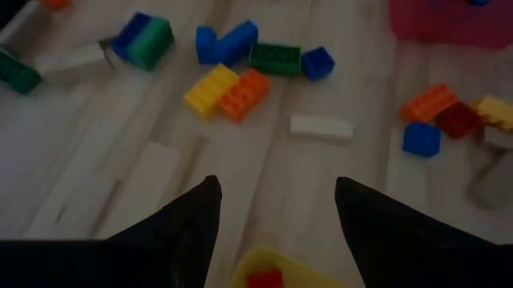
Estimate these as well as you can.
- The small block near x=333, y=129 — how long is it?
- Estimated 7.3 centimetres.
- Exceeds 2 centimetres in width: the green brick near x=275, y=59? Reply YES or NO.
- YES
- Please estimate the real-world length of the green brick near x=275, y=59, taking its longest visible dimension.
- around 6.5 centimetres
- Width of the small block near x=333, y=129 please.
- It measures about 2.4 centimetres.
